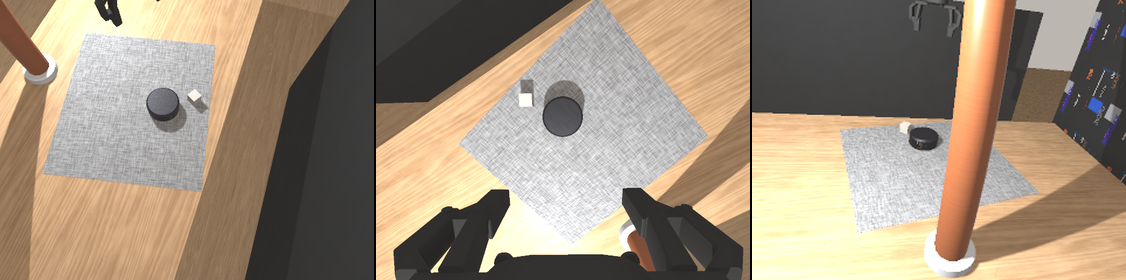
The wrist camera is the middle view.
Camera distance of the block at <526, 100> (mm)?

373 millimetres.

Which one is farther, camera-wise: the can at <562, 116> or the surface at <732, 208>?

The surface at <732, 208>.

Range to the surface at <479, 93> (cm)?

39.6 centimetres.

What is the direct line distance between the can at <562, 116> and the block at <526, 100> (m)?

0.082 metres.

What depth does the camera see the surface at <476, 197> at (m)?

0.454 metres.

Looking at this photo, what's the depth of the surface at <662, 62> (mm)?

383 millimetres.

